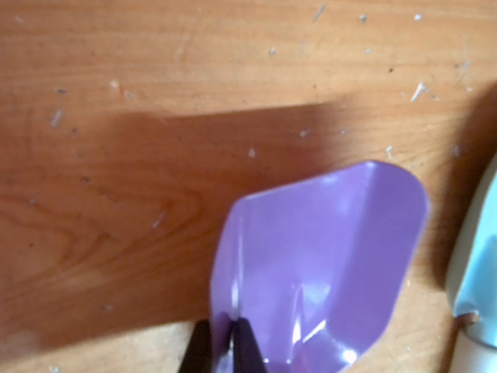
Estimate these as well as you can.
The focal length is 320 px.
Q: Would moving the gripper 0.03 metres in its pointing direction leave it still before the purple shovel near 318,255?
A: no
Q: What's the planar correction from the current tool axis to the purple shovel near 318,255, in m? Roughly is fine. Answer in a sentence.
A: Move the gripper 0.03 metres to the right and 0.01 metres up.
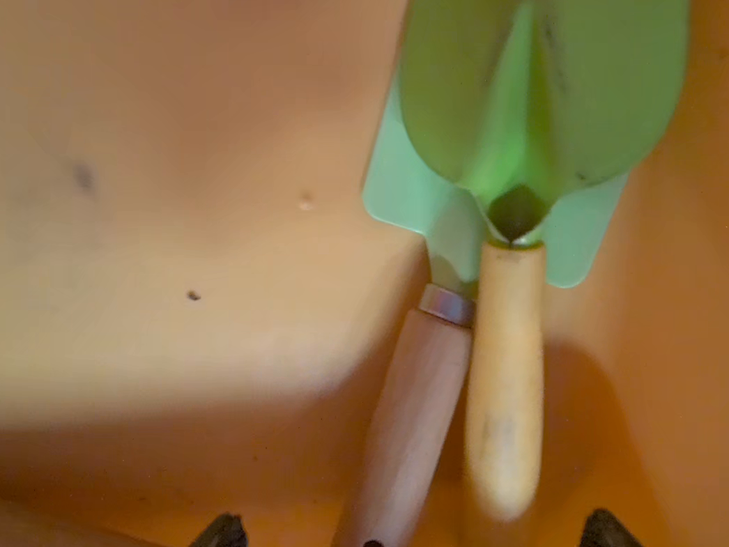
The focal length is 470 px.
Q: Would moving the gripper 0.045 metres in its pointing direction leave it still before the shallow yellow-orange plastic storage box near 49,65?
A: yes
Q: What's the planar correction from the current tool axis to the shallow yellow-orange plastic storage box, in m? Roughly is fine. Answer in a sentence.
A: Move the gripper 0.09 metres to the left and 0.08 metres up.
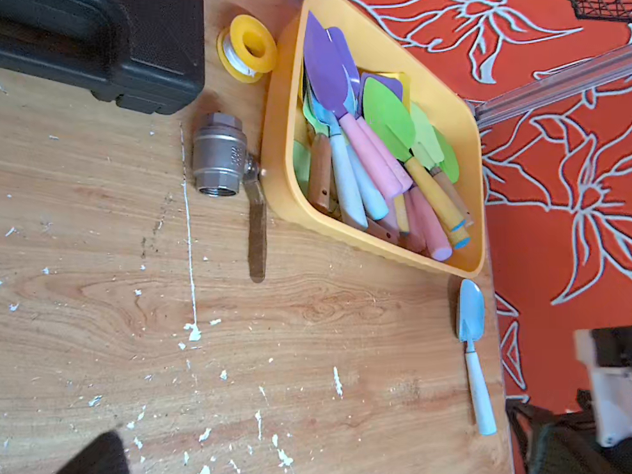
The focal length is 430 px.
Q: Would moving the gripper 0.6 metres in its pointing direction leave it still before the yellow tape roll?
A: no
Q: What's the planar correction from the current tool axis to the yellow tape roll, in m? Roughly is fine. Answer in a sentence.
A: Move the gripper 0.09 metres to the left and 0.03 metres up.
